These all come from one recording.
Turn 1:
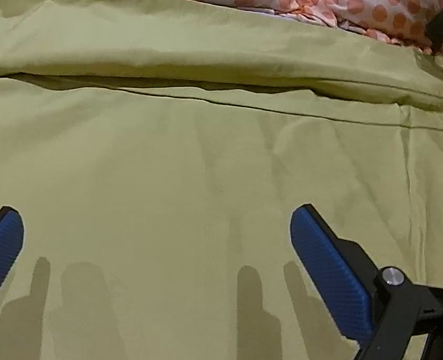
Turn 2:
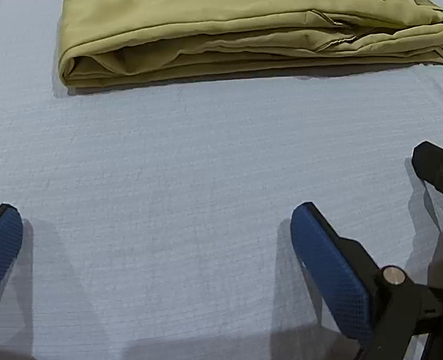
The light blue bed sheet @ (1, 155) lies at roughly 12.0 cm from the camera.
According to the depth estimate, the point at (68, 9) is 14.9 cm from the camera.
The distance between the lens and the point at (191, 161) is 13.6 cm.
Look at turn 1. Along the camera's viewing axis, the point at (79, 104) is 19.7 cm out.
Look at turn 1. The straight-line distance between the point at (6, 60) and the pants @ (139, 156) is 13.2 cm.
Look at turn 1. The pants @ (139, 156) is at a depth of 17.9 cm.
